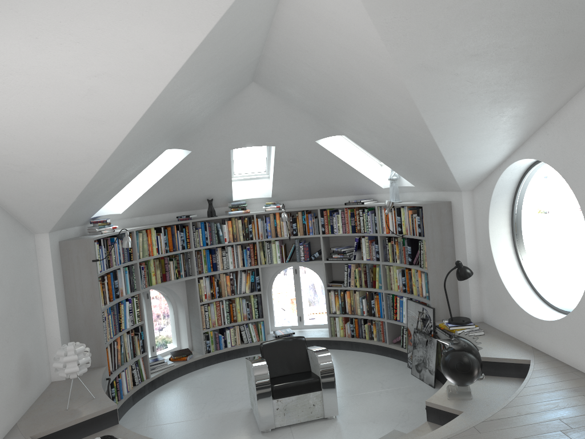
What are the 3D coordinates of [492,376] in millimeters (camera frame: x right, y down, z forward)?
(1818, 1567, 4612)

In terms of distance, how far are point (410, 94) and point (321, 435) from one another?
332 centimetres

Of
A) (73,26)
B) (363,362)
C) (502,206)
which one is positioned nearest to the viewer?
(73,26)

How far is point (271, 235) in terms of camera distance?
7.36 meters

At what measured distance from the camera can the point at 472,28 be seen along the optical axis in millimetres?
2950

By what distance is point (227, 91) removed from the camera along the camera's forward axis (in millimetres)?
4866

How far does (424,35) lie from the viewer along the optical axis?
116 inches

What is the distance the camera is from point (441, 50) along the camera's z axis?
3.11 m

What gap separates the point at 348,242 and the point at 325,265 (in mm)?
487

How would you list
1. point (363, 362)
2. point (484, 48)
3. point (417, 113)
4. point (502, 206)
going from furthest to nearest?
point (363, 362), point (502, 206), point (417, 113), point (484, 48)

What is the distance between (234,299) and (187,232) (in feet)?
3.94

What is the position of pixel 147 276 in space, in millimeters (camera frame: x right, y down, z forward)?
(-1863, 923, 6487)

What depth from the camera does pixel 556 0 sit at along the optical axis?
283 cm

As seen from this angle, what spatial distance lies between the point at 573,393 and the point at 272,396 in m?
2.69

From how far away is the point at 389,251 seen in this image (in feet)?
21.7

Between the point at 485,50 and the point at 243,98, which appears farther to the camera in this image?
the point at 243,98

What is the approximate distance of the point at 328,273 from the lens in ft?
24.2

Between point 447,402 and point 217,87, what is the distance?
10.7 feet

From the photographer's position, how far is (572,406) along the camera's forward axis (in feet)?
11.7

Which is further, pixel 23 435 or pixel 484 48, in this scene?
pixel 23 435

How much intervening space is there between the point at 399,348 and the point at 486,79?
4136 mm

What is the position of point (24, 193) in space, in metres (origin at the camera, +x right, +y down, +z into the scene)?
(-2.17, -0.09, 4.10)

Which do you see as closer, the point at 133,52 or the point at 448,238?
the point at 133,52
